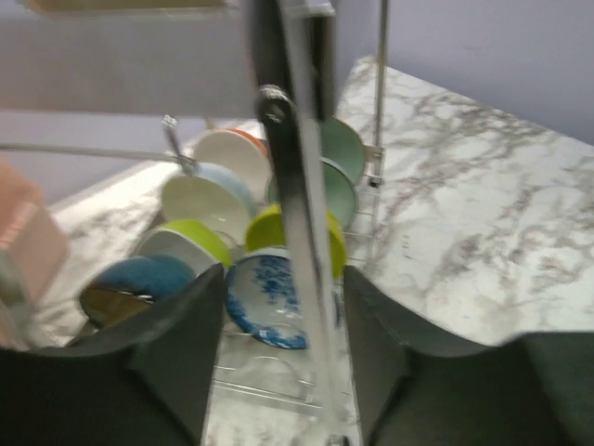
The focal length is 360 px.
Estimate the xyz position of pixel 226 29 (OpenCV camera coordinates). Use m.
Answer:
(-0.019, -0.051, 0.093)

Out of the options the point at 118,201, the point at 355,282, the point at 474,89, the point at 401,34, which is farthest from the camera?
the point at 401,34

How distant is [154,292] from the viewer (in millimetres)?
312

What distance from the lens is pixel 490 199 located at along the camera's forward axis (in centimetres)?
53.9

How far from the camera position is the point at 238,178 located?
0.423 meters

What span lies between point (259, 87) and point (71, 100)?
78mm

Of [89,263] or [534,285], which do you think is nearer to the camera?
[534,285]

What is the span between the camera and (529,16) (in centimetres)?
60.8

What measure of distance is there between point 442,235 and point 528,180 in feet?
0.610

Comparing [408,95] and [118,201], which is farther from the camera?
[408,95]

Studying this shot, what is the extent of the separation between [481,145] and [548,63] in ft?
0.594

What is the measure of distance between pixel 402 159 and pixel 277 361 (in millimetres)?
398

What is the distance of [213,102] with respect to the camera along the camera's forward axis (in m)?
0.110

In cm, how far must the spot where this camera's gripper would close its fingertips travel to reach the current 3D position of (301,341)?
26.1

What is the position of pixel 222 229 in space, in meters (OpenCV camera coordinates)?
(-0.096, 0.002, 0.451)

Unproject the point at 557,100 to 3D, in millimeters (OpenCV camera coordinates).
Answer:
(455, -224, 635)

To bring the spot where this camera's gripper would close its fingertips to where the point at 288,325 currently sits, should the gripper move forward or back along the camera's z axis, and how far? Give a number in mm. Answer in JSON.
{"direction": "forward", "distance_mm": 242}

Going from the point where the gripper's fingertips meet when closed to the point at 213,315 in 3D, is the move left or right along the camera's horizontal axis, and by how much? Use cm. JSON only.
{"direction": "left", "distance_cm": 2.4}

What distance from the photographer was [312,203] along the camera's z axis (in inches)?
4.25

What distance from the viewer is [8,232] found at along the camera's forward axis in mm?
422

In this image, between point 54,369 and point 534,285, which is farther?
point 534,285

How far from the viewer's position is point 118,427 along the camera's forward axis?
0.066 meters

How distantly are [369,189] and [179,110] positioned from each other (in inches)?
19.23

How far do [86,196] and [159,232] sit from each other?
14.19 inches

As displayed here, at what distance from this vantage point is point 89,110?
12.2 cm

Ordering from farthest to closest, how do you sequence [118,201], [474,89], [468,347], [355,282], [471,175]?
[474,89], [118,201], [471,175], [355,282], [468,347]

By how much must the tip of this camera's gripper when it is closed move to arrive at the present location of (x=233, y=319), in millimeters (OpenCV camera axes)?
(-63, 76, 230)
